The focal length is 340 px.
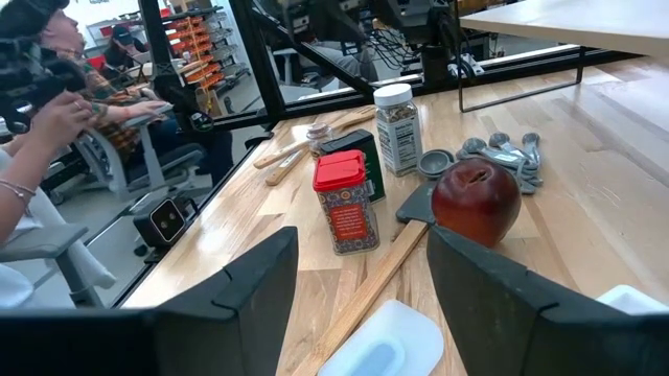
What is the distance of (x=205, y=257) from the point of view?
1.272ft

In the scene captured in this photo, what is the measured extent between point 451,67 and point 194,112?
62.1 centimetres

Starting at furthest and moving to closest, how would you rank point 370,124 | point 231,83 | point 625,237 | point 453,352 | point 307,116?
point 231,83, point 307,116, point 370,124, point 625,237, point 453,352

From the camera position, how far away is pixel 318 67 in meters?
0.72

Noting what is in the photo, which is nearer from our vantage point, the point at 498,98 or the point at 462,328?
the point at 462,328

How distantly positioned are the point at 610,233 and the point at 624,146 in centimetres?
16.2

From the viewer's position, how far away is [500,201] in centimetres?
24.9

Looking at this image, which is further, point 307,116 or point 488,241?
point 307,116

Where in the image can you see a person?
(65, 117)

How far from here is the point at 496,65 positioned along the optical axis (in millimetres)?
694

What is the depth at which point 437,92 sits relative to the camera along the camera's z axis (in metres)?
0.69

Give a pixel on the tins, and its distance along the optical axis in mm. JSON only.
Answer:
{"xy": [345, 198], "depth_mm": 300}

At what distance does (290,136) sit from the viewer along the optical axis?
0.69 meters

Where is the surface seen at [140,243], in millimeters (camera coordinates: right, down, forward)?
(-279, 78, 484)

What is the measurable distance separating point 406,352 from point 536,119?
0.41 m

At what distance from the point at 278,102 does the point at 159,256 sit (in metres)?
0.47

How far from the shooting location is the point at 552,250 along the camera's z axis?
0.27 m

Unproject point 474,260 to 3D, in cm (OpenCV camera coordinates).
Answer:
(3.3, 1.7, 7.9)

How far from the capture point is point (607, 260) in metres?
0.25
